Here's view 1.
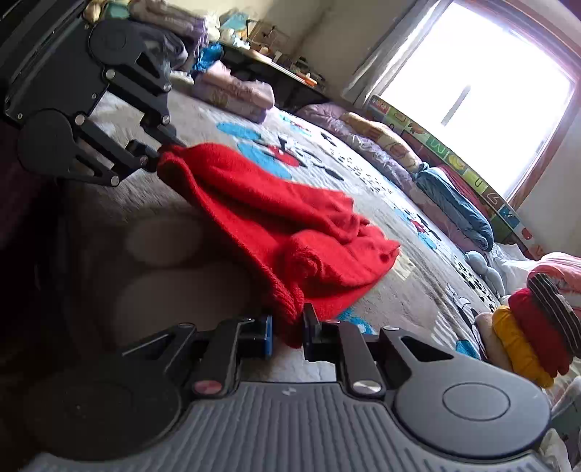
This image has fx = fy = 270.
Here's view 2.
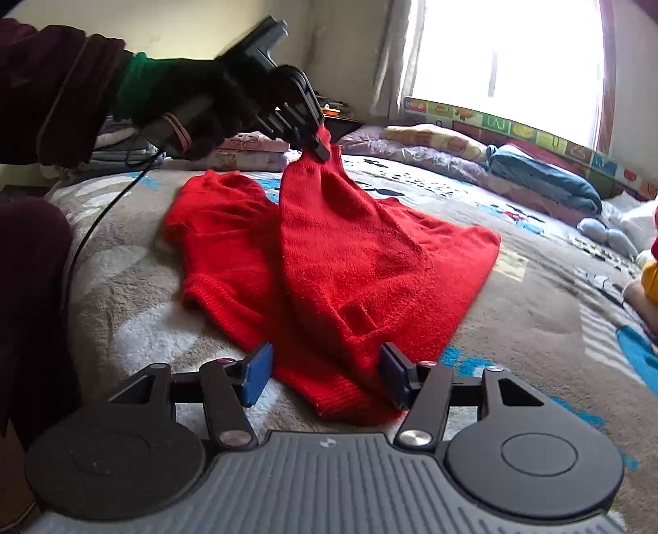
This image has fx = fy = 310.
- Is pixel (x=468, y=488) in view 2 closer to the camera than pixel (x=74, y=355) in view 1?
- Yes
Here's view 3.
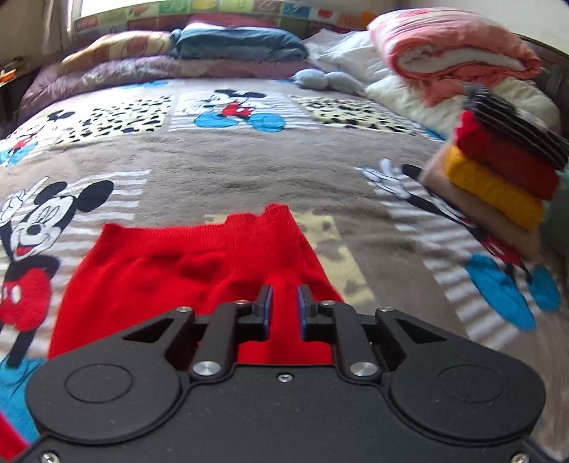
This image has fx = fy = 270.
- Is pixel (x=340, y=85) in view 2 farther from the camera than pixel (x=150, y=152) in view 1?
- Yes
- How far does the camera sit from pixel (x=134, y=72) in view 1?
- ~148mm
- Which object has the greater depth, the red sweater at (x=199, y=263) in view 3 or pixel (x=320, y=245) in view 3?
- Pixel (x=320, y=245) in view 3
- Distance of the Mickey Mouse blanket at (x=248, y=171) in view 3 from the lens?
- ~345mm
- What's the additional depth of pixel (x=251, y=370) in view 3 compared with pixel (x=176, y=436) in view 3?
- ~24mm
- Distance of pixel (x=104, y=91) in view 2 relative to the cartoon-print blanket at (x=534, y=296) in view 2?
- ~463mm
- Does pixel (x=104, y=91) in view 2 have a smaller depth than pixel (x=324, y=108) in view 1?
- Yes
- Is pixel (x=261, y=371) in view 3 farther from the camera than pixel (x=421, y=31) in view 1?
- No
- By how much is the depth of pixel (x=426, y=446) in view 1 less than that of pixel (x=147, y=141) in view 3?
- 360mm
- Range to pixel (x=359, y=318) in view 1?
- ~267mm
